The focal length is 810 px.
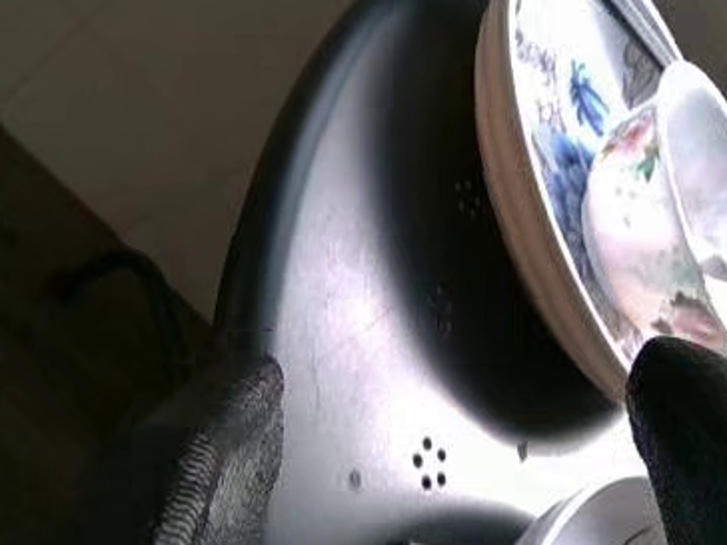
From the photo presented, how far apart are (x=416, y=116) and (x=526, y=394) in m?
0.11

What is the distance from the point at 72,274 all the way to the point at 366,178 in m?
0.73

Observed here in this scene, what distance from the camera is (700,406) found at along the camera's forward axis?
0.08 meters

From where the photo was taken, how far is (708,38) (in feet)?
1.89

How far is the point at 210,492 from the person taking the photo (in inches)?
2.67

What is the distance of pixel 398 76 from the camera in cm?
28.9

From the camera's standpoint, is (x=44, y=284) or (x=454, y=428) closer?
(x=454, y=428)

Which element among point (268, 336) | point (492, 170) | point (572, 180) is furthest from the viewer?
point (572, 180)

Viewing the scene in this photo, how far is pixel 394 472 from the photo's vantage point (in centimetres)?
23.1

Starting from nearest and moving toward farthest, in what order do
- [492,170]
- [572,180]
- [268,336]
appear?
[268,336] < [492,170] < [572,180]

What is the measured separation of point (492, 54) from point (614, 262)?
9.9 cm

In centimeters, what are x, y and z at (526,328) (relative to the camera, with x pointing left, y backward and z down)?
(-6.2, -30.5, 2.2)

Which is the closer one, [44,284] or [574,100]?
[574,100]

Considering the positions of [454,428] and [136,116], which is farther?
[136,116]

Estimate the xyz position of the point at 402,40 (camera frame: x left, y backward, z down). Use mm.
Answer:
(-14, -297, -84)

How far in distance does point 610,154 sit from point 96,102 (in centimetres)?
67.1

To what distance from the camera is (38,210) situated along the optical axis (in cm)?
92.0

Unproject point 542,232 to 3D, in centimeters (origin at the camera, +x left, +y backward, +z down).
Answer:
(-5.9, -26.4, -1.3)

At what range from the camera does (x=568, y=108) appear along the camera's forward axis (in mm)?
377

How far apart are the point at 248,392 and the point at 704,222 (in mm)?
352

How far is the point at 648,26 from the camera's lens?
1.213ft

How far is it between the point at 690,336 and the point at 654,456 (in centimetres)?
23.8

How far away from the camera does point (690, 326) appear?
0.31 m
